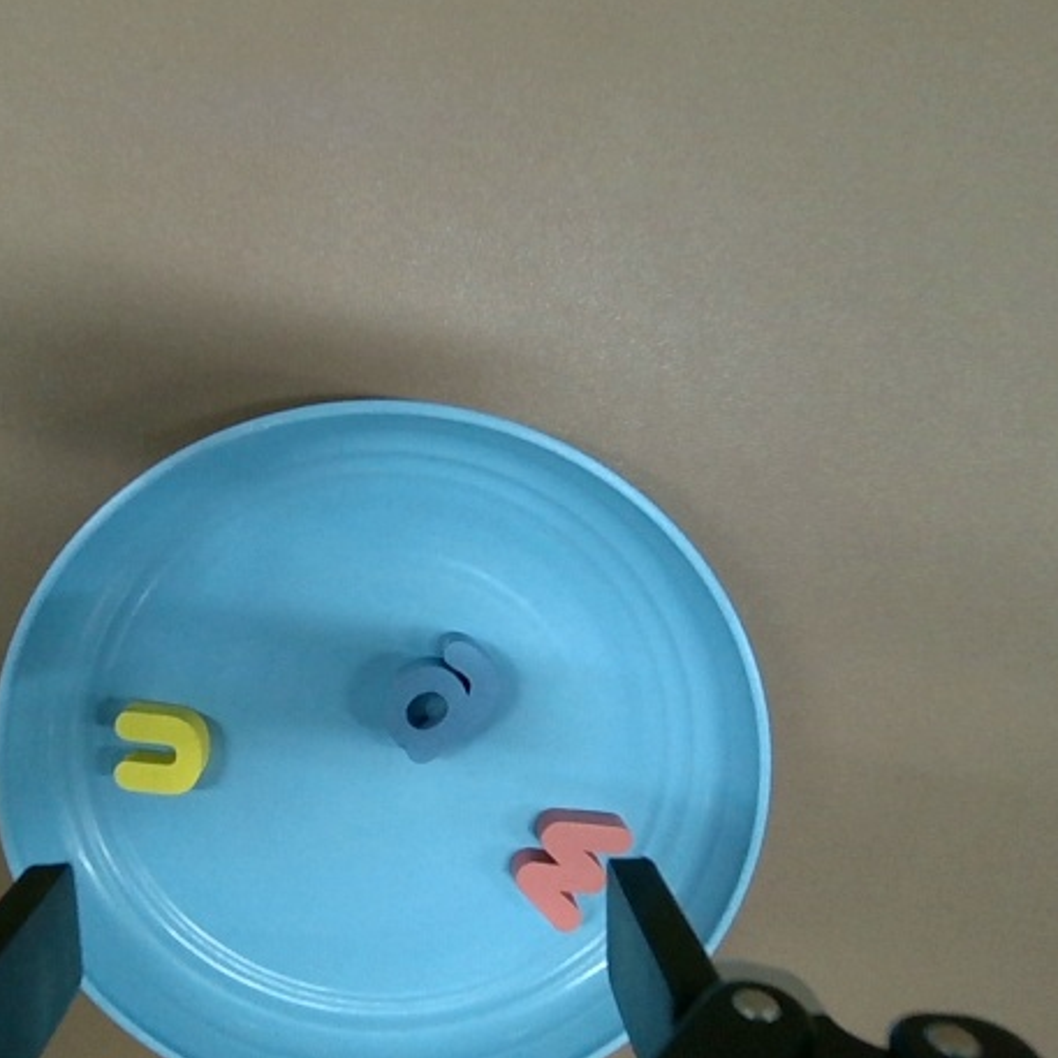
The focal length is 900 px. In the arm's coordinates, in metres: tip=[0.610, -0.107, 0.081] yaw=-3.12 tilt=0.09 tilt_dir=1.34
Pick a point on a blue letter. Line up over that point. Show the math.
Blue letter: pixel (441, 695)
Spot straight below the gripper: (366, 706)
Gap right in the image ≈ 0.019 m
Gap up in the image ≈ 0.007 m
Image right, in the arm's axes = (cos(yaw), sin(yaw)) = (cos(-3.12), sin(-3.12)) = (-1.000, -0.022)
Image up, in the arm's axes = (-sin(yaw), cos(yaw)) = (0.022, -1.000)
Move = gap right × image right + gap up × image up = 0.019 × (-1.000, -0.022) + 0.007 × (0.022, -1.000) = (-0.019, -0.007) m
New position = tip + move = (0.610, -0.107) + (-0.019, -0.007) = (0.591, -0.114) m
Distance to move = √((-0.019)² + (-0.007)²) = 0.02025 m
Lined up already (within 0.02 m)? 0.02025 ≥ 0.02, so no
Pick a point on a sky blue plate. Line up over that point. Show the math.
Sky blue plate: pixel (353, 519)
Spot straight below the gripper: (366, 706)
Gap right in the image ≈ -0.003 m
Gap up in the image ≈ 0.052 m
Image right, in the arm's axes = (cos(yaw), sin(yaw)) = (cos(-3.12), sin(-3.12)) = (-1.000, -0.022)
Image up, in the arm's axes = (-sin(yaw), cos(yaw)) = (0.022, -1.000)
Move = gap right × image right + gap up × image up = -0.003 × (-1.000, -0.022) + 0.052 × (0.022, -1.000) = (0.004, -0.052) m
New position = tip + move = (0.610, -0.107) + (0.004, -0.052) = (0.614, -0.159) m
Distance to move = √(0.004² + (-0.052)²) = 0.052 m
Lined up already (within 0.02 m)? 0.052 ≥ 0.02, so no
